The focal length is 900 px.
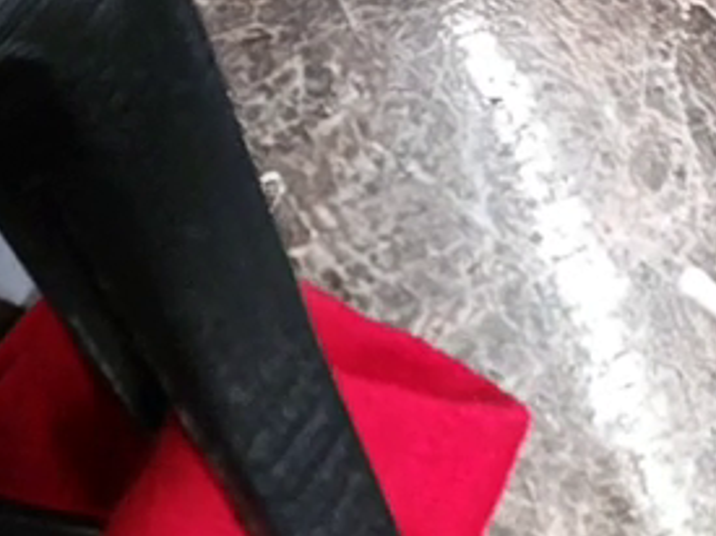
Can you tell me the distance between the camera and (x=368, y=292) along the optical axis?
0.111m

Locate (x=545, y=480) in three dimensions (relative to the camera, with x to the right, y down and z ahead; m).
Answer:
(0.024, 0.025, 0.107)

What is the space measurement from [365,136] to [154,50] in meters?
0.068

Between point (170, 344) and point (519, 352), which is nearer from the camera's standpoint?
point (170, 344)

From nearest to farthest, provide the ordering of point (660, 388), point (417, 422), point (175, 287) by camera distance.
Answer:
point (175, 287) → point (417, 422) → point (660, 388)

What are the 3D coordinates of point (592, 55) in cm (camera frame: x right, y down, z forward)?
(3.3, -2.9, 11.8)

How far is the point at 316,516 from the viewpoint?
0.066m

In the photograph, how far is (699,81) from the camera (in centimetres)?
11.8

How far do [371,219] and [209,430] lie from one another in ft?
0.191

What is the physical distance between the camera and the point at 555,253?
4.43 inches

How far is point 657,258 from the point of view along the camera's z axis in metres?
0.113

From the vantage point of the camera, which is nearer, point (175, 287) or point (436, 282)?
point (175, 287)

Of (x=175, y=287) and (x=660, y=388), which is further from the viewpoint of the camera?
(x=660, y=388)

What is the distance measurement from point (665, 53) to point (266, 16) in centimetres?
5.5

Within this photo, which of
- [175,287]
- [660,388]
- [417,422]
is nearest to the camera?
[175,287]

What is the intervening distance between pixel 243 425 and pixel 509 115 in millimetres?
70

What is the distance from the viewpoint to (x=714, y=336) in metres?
0.111

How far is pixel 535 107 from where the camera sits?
4.58 inches

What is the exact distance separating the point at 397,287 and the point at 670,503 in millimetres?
44

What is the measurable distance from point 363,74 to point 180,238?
0.228 ft

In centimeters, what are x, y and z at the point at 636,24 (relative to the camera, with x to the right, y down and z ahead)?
(4.0, -3.4, 11.9)

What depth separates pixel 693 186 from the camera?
115mm

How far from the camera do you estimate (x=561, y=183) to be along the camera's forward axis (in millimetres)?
114
